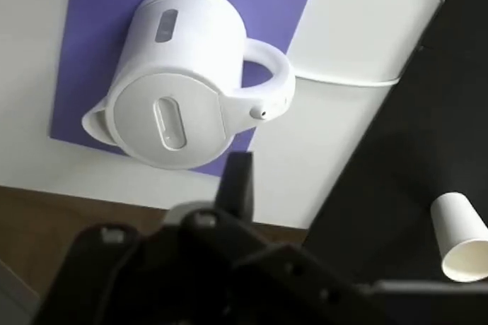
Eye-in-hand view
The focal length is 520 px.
<question>From this vantage point, how far off is the cup at (x=457, y=232)?</question>
<answer>Approximately 708 mm</answer>
<question>How far should the jaws open to grab the cup at (x=457, y=232)?</question>
<answer>Approximately 76 mm</answer>
<question>How far would I have to move to get from the kettle at (x=188, y=35) to the cup at (x=457, y=232) in a straight line?</question>
<answer>Approximately 455 mm</answer>
<question>Would you say the kettle at (x=188, y=35) is wider than 80 mm? (yes/no)</question>
<answer>Yes</answer>
